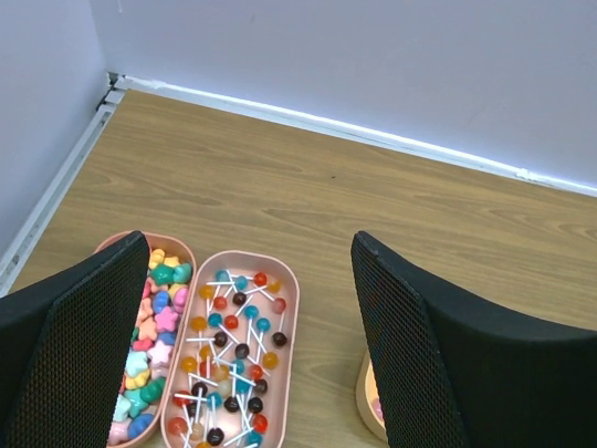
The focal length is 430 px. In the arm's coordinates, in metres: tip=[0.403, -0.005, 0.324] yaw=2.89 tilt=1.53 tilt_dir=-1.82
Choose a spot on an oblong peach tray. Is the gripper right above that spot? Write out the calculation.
Oblong peach tray: at (237, 262)
Going straight down, the gripper lands at: (219, 408)
Gap right in the picture ≈ 0.009 m
Gap up in the picture ≈ 0.137 m
Picture right, in the arm's axes = (cos(yaw), sin(yaw)) = (cos(2.89), sin(2.89)) = (-0.969, 0.249)
Picture up, in the arm's axes = (-sin(yaw), cos(yaw)) = (-0.249, -0.969)
Move = gap right × picture right + gap up × picture up = 0.009 × (-0.969, 0.249) + 0.137 × (-0.249, -0.969) = (-0.043, -0.131) m
Goal = tip + move = (0.403, -0.005) + (-0.043, -0.131) = (0.360, -0.136) m
Distance to move = √((-0.043)² + (-0.131)²) = 0.138 m
Lined up (within 0.02 m)? 0.138 ≥ 0.02, so no
